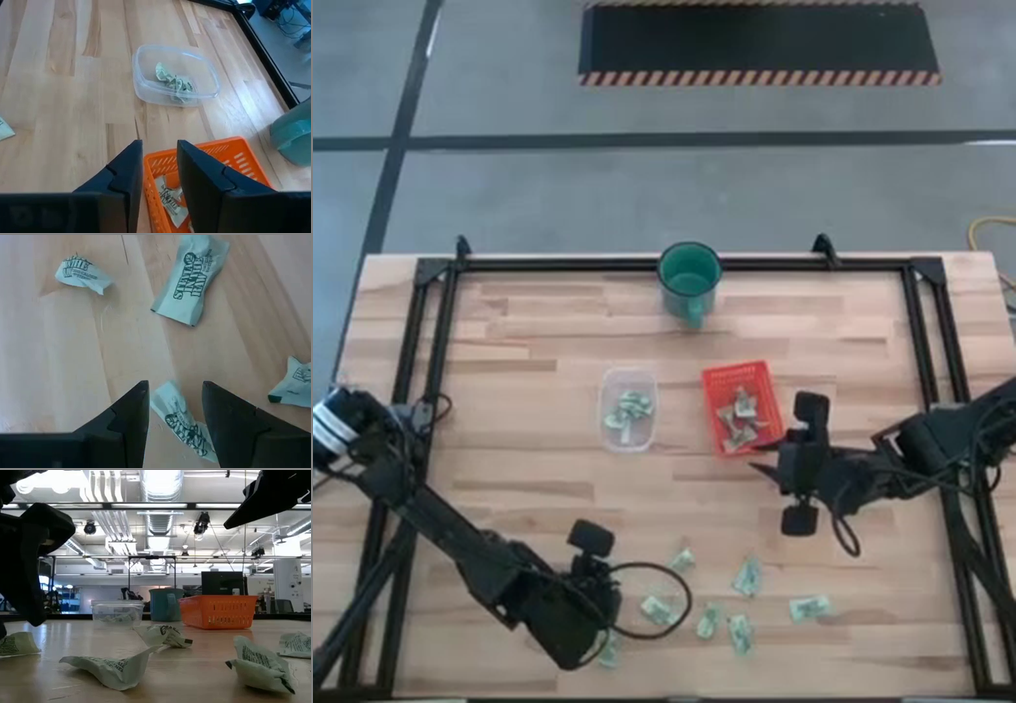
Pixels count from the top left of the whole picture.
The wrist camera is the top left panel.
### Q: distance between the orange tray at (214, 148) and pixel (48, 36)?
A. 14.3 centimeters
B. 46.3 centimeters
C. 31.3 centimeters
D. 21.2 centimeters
C. 31.3 centimeters

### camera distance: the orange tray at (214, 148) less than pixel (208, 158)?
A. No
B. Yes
A. No

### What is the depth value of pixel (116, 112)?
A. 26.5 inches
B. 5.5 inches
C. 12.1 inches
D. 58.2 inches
C. 12.1 inches

